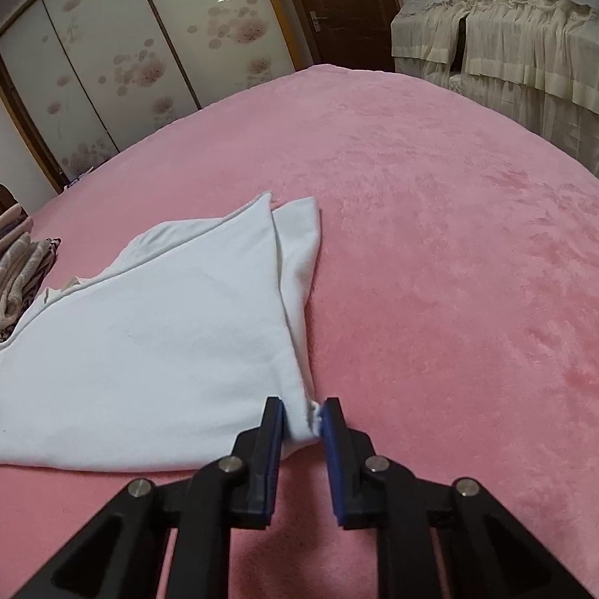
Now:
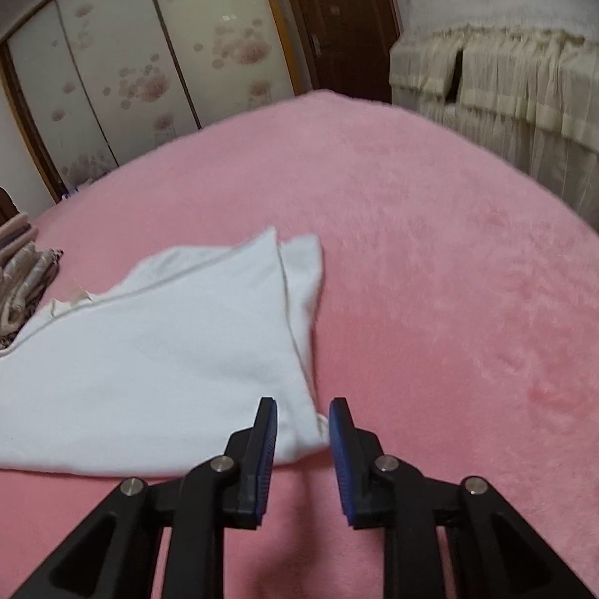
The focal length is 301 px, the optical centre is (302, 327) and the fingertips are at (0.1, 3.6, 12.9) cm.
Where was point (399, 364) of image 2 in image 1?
[412, 340]
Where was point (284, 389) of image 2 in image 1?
[274, 368]
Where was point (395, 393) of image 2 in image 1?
[408, 376]
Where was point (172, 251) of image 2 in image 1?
[162, 226]
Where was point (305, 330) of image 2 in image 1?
[298, 300]
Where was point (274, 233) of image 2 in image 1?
[268, 198]
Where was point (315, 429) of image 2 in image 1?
[305, 417]
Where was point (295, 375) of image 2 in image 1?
[285, 352]
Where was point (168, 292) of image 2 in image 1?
[155, 268]
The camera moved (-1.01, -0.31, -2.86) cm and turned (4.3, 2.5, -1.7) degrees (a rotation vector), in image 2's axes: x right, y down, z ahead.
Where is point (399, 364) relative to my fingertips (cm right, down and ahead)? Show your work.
Same point in image 1: (412, 340)
Lens distortion: small
With the camera's turn undone = (412, 340) rotated by (-4.3, -2.5, 1.7) degrees = (397, 365)
Disparity in x = 397 − 399 = -2 px, too small to triangulate
Depth ≈ 16.5 cm
Right of the camera ≈ 5.6 cm
Down from the camera ≈ 2.1 cm
From the fingertips = (right, down, depth) − fingertips = (5.6, 2.1, 16.5) − (0.1, 3.6, 12.9) = (5.5, -1.5, 3.6) cm
Between the fingers? no
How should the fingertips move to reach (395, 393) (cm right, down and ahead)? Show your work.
Same point in image 1: (408, 376)
Lens distortion: small
With the camera's turn undone = (408, 376) rotated by (-4.3, -2.5, 1.7) degrees = (393, 402)
Disparity in y = 402 − 393 = 9 px, too small to triangulate
Depth ≈ 15.6 cm
Right of the camera ≈ 5.1 cm
Down from the camera ≈ 3.6 cm
From the fingertips = (right, down, depth) − fingertips = (5.1, 3.6, 15.6) − (0.1, 3.6, 12.9) = (5.0, 0.0, 2.7) cm
Between the fingers? no
